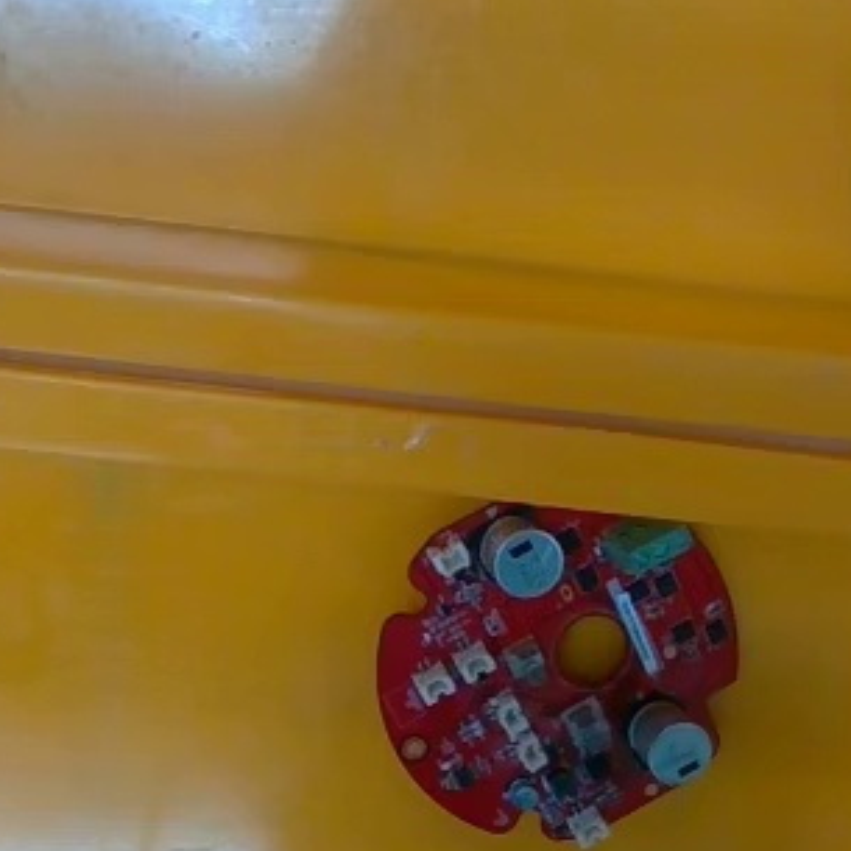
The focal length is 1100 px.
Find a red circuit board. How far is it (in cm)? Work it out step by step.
Position in the image: (464, 696)
Opposite edges: (381, 651), (713, 694)
Size in the image = √((713 − 381)² + (694 − 651)²) = 335 px
Real size ≈ 8.6 cm
Depth = focal length × real size ÷ size in the image = 1100 × 8.6 ÷ 335 = 28.2 cm
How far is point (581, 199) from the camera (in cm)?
24.5
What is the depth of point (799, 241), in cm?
24.8
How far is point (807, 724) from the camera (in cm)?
28.4
